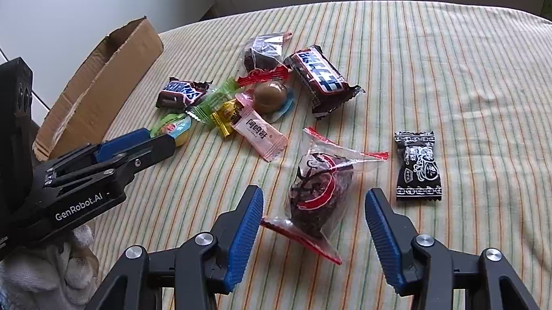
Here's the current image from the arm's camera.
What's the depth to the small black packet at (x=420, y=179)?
about 13.7 cm

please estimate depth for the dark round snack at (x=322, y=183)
about 11.8 cm

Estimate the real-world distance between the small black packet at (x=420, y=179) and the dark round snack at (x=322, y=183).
about 6.3 cm

